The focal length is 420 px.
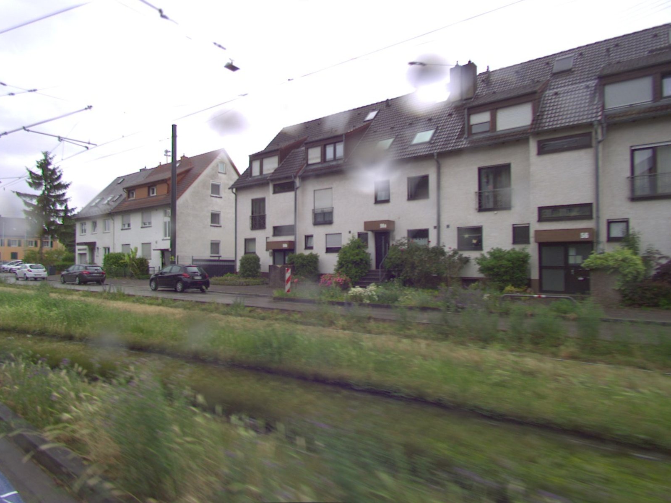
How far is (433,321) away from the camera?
365 inches

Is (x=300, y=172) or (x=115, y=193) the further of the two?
(x=115, y=193)

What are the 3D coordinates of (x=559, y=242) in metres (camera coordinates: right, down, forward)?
(9.23, -0.35, 18.04)

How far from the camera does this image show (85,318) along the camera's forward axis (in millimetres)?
9041

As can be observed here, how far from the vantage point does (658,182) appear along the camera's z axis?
16605 millimetres

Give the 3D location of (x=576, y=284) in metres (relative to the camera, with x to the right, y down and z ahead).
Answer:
(9.72, 1.30, 17.65)

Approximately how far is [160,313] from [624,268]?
586 inches

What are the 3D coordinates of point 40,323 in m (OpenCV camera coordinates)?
(-6.36, 1.52, 8.61)

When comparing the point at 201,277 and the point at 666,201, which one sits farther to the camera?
the point at 201,277

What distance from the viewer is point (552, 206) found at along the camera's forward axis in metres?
18.2

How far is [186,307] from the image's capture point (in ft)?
43.3

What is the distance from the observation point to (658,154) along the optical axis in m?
16.8

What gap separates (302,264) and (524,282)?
11.8 meters

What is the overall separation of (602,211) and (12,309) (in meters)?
20.1

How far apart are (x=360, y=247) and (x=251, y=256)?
8.47 meters

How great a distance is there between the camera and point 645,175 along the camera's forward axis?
1714 cm

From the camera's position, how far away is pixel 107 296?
17.0m

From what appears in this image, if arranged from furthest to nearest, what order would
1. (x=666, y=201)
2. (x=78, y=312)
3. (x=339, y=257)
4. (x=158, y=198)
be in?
(x=158, y=198)
(x=339, y=257)
(x=666, y=201)
(x=78, y=312)

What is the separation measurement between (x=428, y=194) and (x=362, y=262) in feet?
15.9

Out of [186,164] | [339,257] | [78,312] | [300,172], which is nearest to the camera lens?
[78,312]

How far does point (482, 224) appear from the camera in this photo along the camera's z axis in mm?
20277

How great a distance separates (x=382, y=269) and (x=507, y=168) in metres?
7.87

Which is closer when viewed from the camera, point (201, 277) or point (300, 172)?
point (201, 277)
